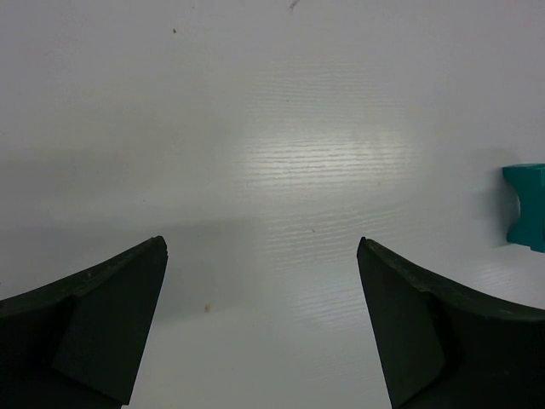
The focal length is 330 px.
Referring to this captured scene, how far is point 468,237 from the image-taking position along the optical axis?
1.043ft

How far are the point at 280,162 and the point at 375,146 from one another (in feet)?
0.283

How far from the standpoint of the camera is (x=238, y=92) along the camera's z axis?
25.6 cm

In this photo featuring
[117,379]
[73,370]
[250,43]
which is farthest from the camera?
[250,43]

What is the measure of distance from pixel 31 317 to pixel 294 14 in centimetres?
26.7

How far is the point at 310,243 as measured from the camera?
0.920 feet

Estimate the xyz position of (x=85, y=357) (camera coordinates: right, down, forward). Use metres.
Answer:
(-0.050, 0.040, 0.087)

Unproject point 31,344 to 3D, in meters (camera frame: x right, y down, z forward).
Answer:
(-0.050, 0.029, 0.068)

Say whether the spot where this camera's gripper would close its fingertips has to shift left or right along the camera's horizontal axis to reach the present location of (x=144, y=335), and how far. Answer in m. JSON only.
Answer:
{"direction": "left", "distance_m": 0.043}

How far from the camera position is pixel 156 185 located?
0.813 feet

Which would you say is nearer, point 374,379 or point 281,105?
point 281,105

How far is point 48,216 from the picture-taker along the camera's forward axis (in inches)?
9.16

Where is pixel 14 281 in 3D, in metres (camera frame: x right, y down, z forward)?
(-0.183, 0.054, 0.231)

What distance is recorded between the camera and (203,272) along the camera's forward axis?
26.2 cm

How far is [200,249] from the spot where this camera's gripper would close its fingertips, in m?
0.123

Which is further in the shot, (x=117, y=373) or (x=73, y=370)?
(x=117, y=373)

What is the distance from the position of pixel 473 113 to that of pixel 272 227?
21.6 centimetres

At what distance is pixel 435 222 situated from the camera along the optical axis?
0.308 m

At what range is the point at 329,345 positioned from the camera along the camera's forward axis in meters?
0.293

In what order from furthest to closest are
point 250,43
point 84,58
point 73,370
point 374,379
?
point 374,379
point 250,43
point 84,58
point 73,370

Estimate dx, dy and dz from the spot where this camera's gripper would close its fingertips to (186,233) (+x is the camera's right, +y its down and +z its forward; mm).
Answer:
(-61, 4, 107)

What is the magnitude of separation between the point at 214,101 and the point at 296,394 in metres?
0.255

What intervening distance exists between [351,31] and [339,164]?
10.9cm

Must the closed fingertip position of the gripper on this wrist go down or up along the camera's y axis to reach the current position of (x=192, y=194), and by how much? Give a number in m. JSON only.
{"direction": "up", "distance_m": 0.026}

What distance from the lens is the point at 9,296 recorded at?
0.759 feet

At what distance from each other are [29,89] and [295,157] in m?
0.193

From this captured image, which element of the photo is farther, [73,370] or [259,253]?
[259,253]
